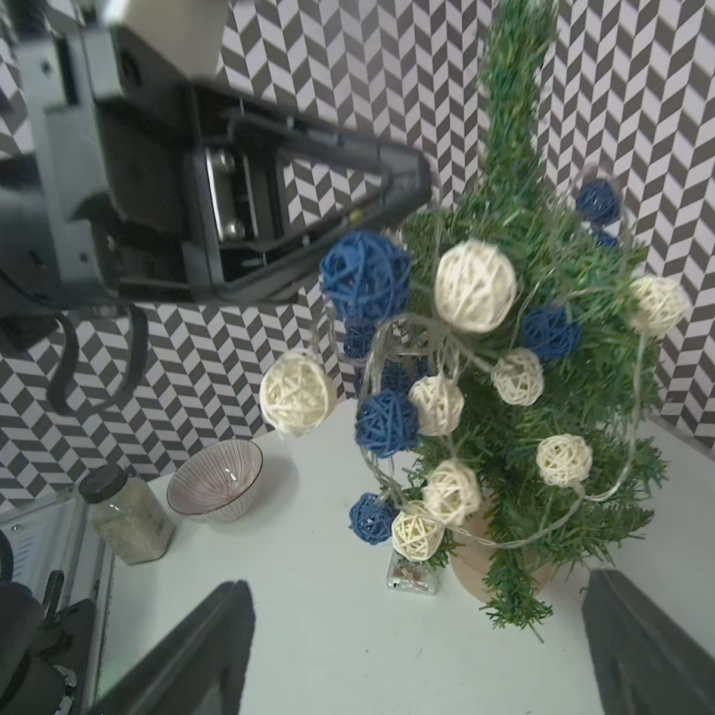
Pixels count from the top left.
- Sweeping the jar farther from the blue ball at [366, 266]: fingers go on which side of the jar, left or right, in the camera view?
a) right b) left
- a
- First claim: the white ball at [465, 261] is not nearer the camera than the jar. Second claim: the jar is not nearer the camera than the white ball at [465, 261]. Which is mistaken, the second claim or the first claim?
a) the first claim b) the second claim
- a
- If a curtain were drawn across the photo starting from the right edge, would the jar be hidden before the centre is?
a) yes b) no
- b
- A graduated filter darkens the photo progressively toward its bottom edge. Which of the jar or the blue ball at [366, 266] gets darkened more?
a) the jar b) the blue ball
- a
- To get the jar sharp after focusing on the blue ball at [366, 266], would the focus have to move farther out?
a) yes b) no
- a
